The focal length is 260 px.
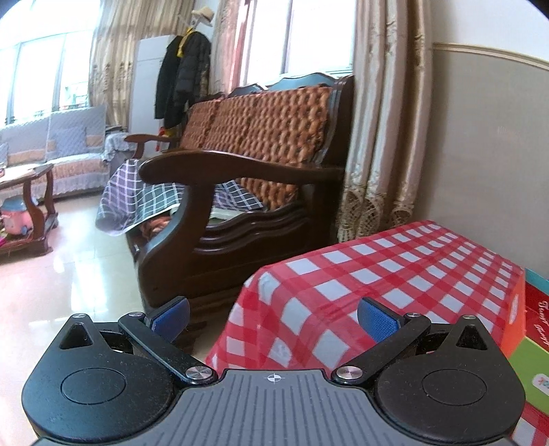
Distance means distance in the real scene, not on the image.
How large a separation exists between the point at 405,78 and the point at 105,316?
3.954 ft

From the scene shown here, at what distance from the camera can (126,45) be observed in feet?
6.662

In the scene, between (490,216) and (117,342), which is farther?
(490,216)

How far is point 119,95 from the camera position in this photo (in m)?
2.284

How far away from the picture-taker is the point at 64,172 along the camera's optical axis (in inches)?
63.50

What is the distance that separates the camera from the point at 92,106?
2024 mm

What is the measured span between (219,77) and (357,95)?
1345 millimetres

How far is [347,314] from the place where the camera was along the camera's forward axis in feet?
0.809

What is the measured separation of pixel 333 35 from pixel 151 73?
7.083ft

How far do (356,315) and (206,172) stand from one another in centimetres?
41.0

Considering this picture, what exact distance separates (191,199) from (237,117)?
826mm

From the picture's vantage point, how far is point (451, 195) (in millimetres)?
580

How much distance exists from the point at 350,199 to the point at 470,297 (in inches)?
18.06

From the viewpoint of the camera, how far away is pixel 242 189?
967mm

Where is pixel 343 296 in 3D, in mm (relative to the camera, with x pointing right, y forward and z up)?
(76, 273, -65)

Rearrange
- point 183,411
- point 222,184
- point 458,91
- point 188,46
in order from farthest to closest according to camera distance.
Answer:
point 188,46 > point 222,184 > point 458,91 > point 183,411

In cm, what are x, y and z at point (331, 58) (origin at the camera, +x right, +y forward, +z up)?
(25.7, 94.4, 81.6)

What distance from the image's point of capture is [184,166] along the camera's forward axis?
474 mm

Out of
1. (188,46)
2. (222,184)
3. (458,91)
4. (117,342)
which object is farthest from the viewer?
(188,46)

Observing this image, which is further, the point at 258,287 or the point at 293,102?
the point at 293,102

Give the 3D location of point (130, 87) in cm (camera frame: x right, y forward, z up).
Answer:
(-169.4, 227.7, 175.4)

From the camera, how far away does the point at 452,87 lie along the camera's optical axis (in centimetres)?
49.9

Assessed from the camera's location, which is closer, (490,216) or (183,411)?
(183,411)
